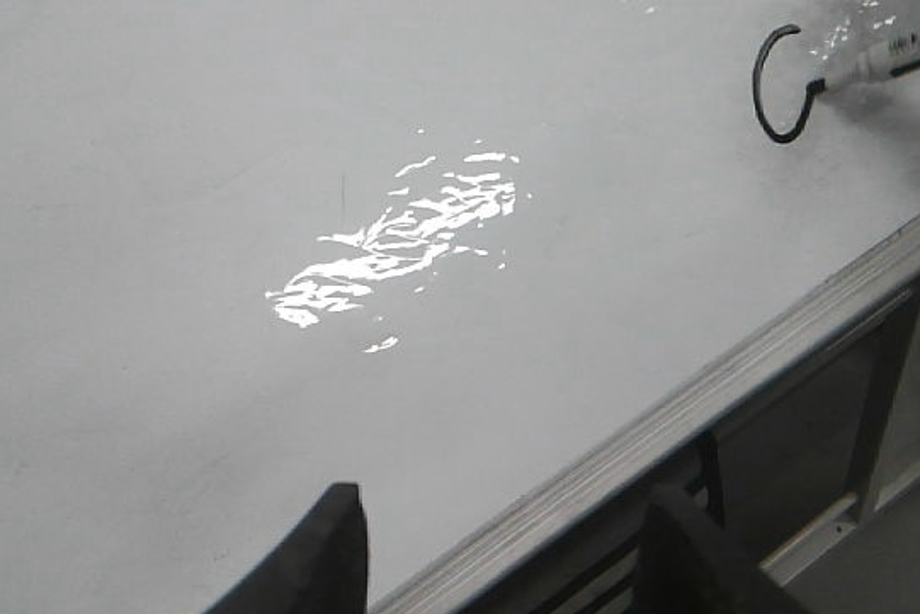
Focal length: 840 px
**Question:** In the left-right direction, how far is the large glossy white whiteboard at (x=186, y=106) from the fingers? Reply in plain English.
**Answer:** About 9.6cm left.

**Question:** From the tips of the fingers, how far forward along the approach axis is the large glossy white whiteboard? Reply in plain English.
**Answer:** Close to 17.1cm.

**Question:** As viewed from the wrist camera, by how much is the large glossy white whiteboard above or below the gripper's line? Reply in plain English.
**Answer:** Nudge it 3.8cm up.

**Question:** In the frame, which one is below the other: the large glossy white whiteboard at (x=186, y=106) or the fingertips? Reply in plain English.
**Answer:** In the frame, the fingertips are below the large glossy white whiteboard at (x=186, y=106).

